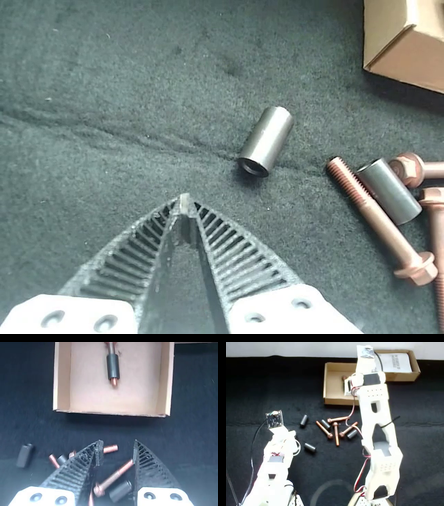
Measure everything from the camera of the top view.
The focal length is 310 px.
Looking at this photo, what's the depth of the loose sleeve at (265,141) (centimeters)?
around 15.3 cm

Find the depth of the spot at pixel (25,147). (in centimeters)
around 14.6 cm

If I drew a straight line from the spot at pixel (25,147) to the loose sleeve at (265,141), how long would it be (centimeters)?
around 11.2 cm

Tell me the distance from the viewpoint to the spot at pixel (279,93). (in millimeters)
around 185 mm

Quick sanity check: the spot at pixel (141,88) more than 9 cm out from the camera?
yes

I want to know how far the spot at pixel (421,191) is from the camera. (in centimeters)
around 17.2 cm

